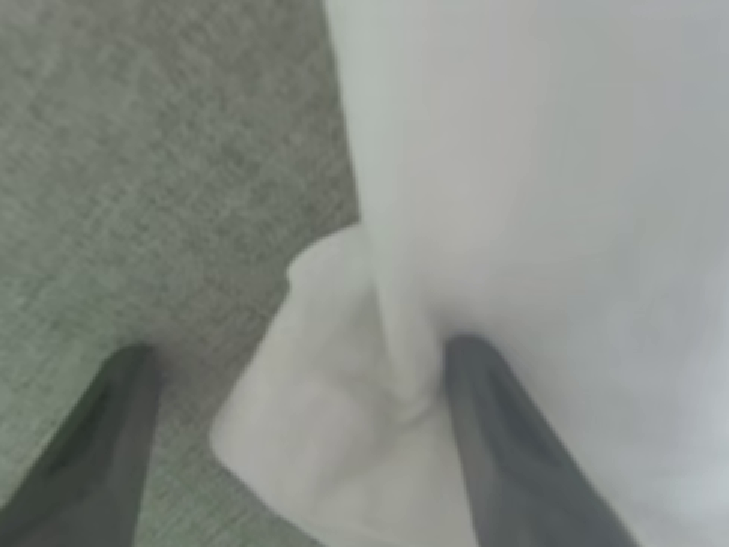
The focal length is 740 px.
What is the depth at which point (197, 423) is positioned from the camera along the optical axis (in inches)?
3.78

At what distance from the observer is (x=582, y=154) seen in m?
0.084

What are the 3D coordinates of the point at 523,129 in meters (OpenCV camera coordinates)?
(0.018, -0.016, 0.083)

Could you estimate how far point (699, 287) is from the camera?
91 mm

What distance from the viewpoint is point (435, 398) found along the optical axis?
0.096 metres

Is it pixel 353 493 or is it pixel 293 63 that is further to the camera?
pixel 353 493

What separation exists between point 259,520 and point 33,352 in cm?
3.8

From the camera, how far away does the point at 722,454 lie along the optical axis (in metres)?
0.099

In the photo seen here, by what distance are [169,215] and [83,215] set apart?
1.1cm

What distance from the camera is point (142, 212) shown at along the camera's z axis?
0.086 m

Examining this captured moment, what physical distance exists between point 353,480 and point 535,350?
29 millimetres

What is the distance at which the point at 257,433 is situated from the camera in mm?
96

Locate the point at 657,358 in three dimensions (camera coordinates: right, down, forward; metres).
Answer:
(0.037, 0.011, 0.095)

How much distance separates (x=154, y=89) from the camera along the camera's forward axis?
8.0 centimetres

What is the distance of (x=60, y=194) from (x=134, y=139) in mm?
12

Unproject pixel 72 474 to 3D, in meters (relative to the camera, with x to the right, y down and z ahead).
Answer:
(-0.032, 0.022, 0.080)

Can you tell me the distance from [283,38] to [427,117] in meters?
0.017

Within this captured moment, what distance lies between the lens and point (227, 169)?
3.26 inches

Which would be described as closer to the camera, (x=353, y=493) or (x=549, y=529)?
(x=549, y=529)
